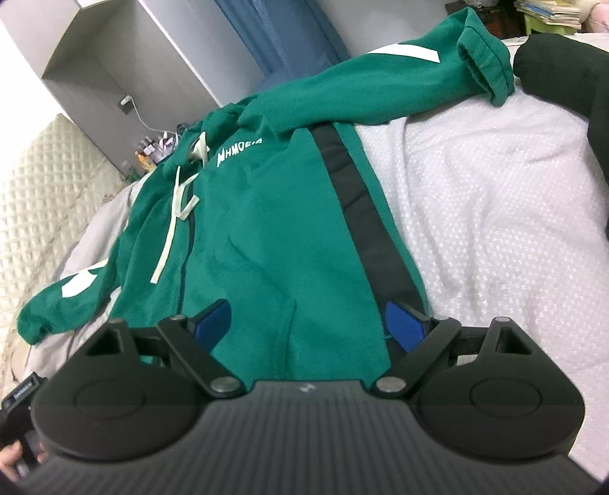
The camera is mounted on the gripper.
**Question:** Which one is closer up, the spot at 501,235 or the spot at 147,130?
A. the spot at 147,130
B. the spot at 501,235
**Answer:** B

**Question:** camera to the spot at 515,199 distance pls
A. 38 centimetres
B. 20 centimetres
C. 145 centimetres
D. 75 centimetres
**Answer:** B

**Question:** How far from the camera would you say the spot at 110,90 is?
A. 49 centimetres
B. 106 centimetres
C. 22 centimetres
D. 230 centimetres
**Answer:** B

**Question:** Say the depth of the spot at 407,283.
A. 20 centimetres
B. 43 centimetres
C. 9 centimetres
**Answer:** A

